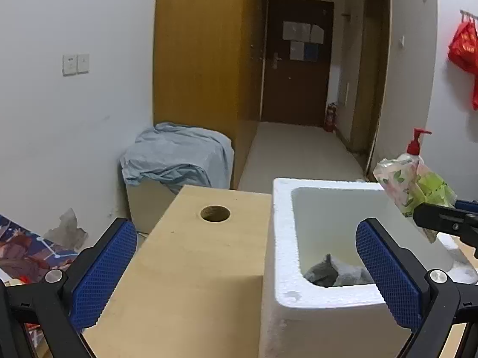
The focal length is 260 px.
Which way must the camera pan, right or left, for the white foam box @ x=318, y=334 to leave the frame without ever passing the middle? Left
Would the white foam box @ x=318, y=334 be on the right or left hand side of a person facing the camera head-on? Left
